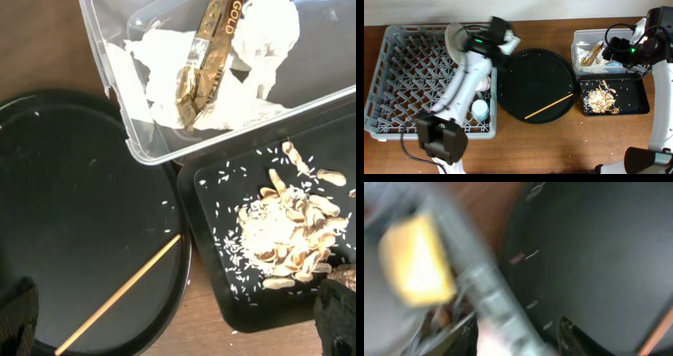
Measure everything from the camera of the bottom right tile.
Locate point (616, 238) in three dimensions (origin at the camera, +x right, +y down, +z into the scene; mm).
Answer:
(153, -49, 245)

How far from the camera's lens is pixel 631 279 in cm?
24.5

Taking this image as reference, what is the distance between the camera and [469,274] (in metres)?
0.202

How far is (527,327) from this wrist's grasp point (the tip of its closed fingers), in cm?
15.9

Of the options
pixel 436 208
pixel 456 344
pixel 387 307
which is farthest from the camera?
pixel 387 307

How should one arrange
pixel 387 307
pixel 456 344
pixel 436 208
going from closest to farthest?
pixel 456 344
pixel 436 208
pixel 387 307

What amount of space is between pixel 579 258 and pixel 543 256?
0.059m

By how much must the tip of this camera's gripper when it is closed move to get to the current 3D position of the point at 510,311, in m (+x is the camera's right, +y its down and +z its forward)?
(-0.012, 0.028, 0.133)

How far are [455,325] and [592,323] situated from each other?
240 millimetres

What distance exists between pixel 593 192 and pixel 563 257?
0.366 ft

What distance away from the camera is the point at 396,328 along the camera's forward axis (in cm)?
23.4

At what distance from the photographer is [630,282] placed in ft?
0.806

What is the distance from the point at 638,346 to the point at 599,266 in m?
0.143

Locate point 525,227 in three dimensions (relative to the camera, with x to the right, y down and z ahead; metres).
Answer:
(0.011, -0.070, 0.264)

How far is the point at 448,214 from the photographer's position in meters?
0.250

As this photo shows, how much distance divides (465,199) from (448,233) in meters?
0.097

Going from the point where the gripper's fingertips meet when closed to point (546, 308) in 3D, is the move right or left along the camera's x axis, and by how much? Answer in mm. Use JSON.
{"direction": "right", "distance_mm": 47}

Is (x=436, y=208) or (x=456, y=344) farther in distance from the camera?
(x=436, y=208)

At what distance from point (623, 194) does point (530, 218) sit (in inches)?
5.84

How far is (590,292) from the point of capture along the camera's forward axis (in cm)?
25.5

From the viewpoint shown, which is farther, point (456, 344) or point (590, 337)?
point (590, 337)

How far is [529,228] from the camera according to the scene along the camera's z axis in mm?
263

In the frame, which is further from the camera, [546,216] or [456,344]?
[546,216]

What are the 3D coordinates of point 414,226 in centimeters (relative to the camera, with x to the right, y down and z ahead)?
(-11.6, -4.7, 17.2)

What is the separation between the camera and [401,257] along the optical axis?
0.167m

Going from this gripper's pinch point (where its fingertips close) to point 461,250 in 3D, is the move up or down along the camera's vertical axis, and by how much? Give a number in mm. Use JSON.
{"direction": "up", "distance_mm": 60}

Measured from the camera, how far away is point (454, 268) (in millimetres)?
189
